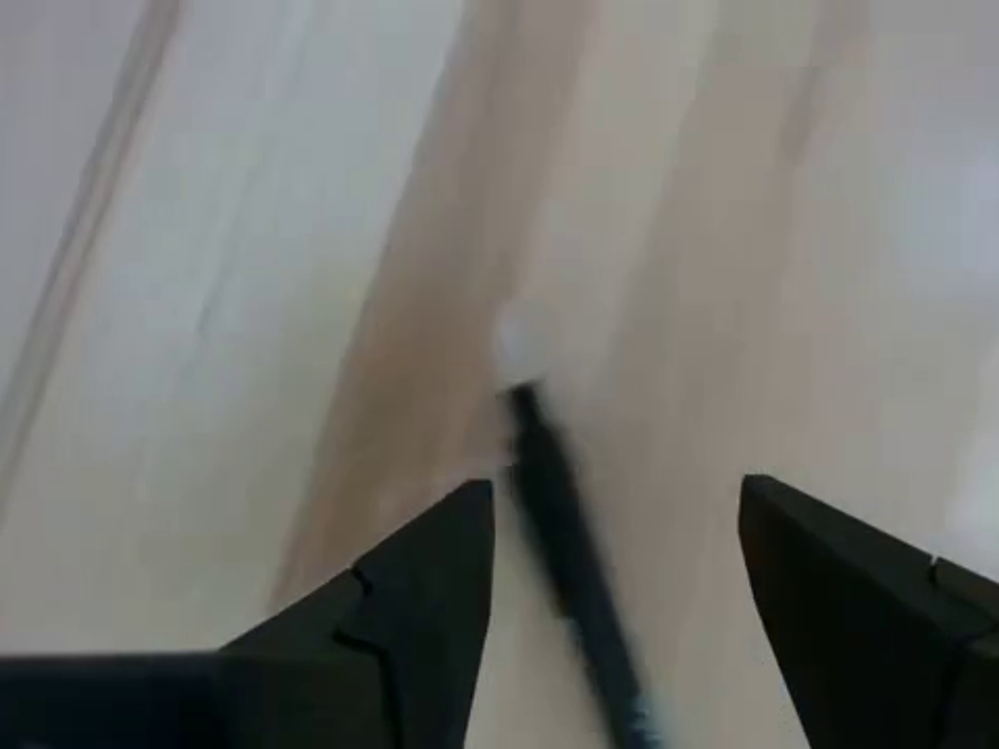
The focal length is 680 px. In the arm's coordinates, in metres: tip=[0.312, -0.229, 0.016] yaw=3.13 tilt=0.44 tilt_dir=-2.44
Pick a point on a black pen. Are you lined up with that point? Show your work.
Black pen: at (556, 523)
Going straight down, the gripper lands at: (572, 478)
Offset right in the picture ≈ -0.003 m
Offset up in the picture ≈ -0.008 m
Picture right, in the arm's axes = (cos(yaw), sin(yaw)) = (cos(3.13), sin(3.13)) = (-1.000, 0.012)
Picture up, in the arm's axes = (-sin(yaw), cos(yaw)) = (-0.012, -1.000)
Move = offset right * picture right + offset up * picture up = -0.003 * (-1.000, 0.012) + (-0.008) * (-0.012, -1.000) = (0.003, 0.008) m
Target = tip + move = (0.312, -0.229) + (0.003, 0.008) = (0.315, -0.221) m
Length of the move = sqrt(0.003^2 + 0.008^2) = 0.009 m
Lined up (within 0.02 m)? 0.009 < 0.02, so yes
